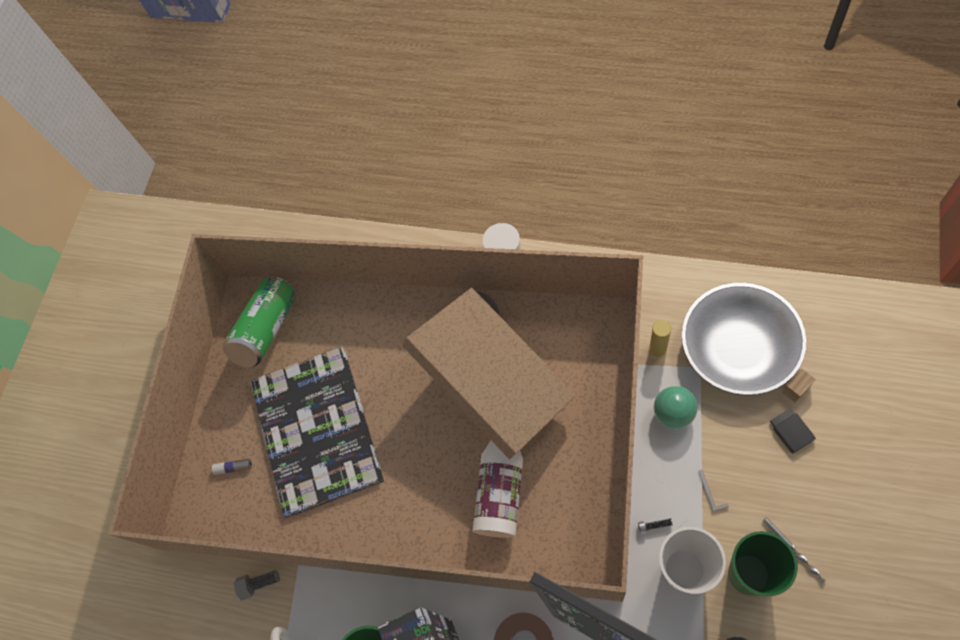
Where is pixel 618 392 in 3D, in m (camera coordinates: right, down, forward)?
(0.180, 0.094, 1.095)

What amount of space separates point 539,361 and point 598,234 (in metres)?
1.207

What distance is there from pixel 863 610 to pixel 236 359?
0.822 meters

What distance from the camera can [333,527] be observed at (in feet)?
3.520

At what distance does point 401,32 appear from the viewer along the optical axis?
2.563m

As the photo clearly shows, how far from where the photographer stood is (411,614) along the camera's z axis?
32.66 inches

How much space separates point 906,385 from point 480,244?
0.589m

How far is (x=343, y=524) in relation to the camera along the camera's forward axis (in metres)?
1.073

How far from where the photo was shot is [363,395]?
113.8 centimetres

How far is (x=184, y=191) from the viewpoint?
243.3 centimetres

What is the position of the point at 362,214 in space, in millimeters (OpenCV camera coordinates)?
(-325, -292, 2325)

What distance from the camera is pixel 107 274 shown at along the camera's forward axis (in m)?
1.272

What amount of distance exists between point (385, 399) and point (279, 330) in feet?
0.631

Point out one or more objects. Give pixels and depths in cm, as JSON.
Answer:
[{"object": "book", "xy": [315, 432], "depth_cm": 111.4}, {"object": "block", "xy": [798, 385], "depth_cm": 104.4}]

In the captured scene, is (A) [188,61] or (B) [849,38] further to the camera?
(A) [188,61]

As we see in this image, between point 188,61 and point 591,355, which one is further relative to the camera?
point 188,61

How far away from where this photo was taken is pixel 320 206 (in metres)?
2.353

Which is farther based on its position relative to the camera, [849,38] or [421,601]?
[849,38]
